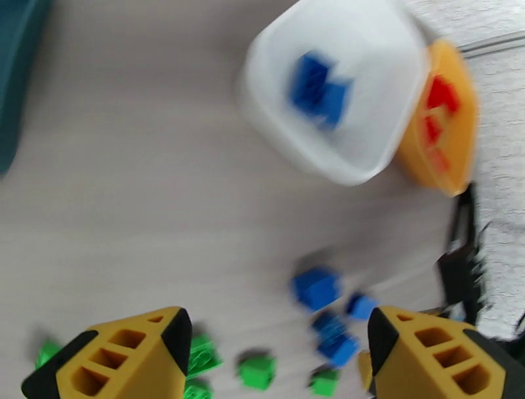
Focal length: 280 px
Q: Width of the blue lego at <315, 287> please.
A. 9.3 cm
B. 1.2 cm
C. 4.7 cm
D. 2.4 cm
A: C.
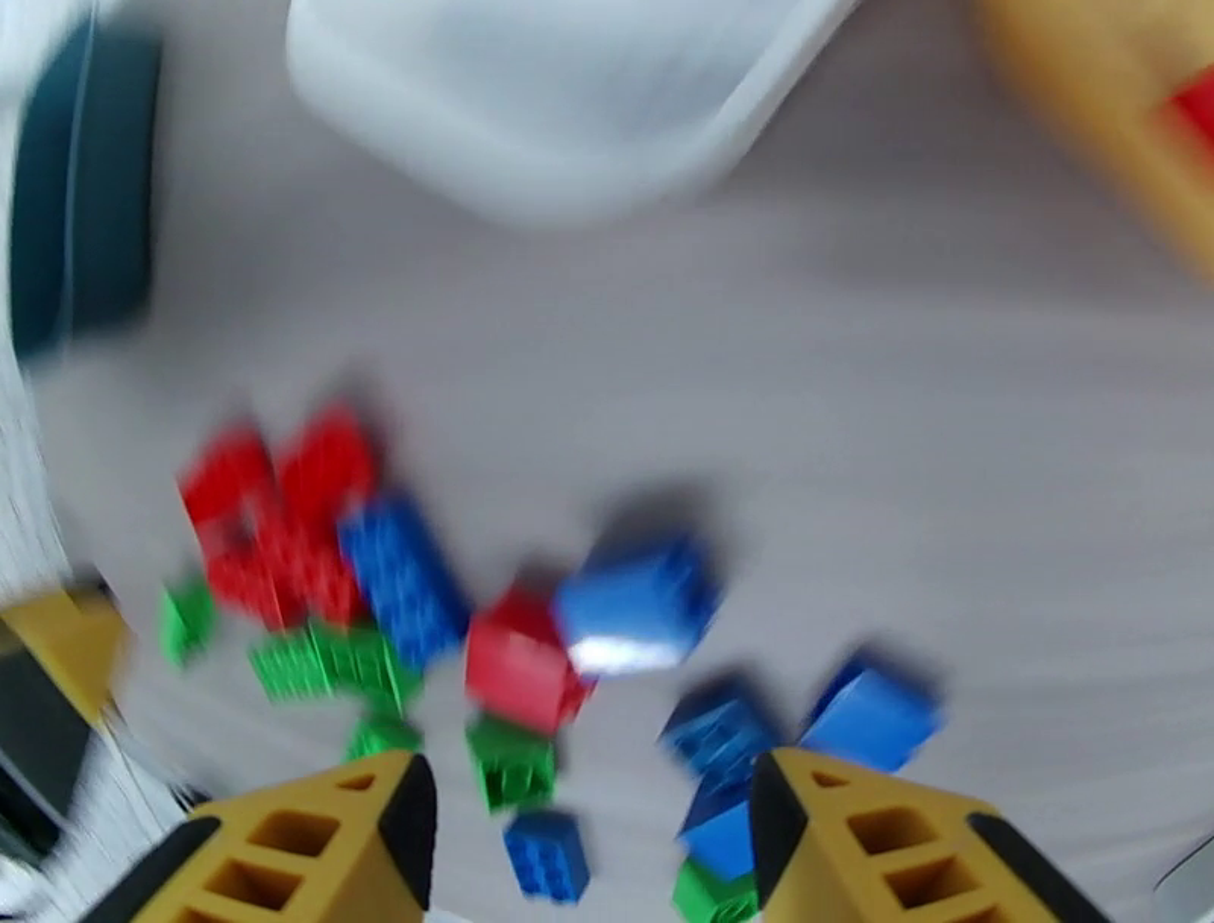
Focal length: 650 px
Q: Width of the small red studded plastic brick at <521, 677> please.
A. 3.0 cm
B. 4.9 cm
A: B.
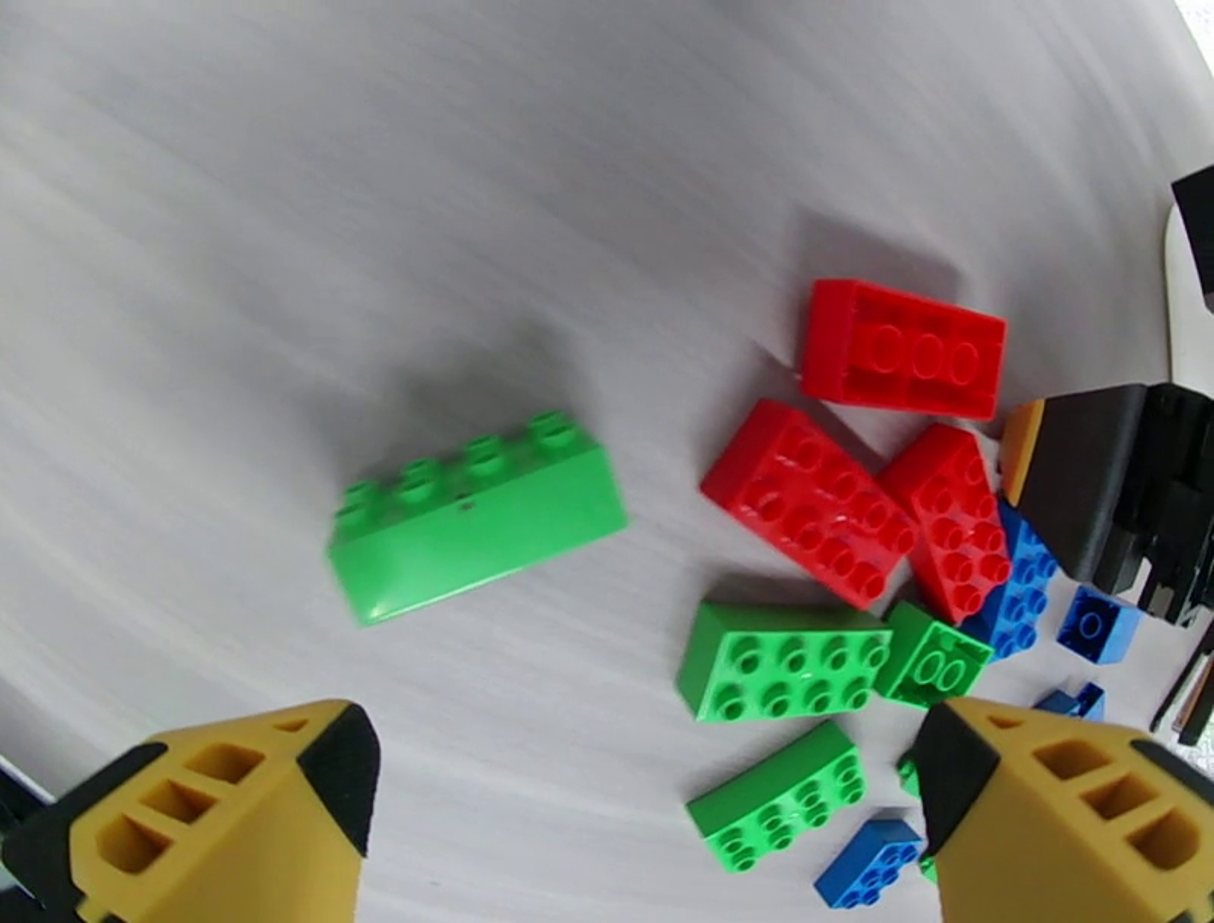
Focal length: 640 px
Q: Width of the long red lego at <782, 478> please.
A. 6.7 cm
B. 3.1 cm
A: B.
